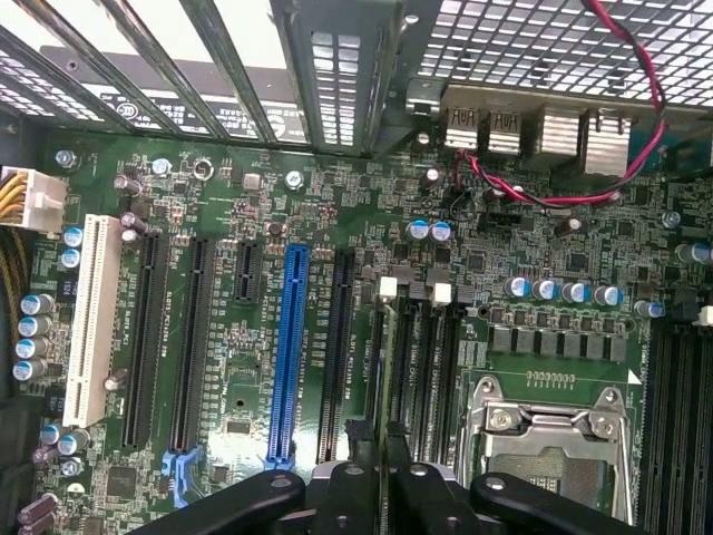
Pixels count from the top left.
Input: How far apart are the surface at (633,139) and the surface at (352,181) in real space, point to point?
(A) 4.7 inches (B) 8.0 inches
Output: A
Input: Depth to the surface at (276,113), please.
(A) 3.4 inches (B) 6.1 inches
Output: B
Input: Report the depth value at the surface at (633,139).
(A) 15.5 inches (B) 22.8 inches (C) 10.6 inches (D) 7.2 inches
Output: D
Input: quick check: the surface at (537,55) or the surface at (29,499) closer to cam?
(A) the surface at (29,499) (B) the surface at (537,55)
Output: B
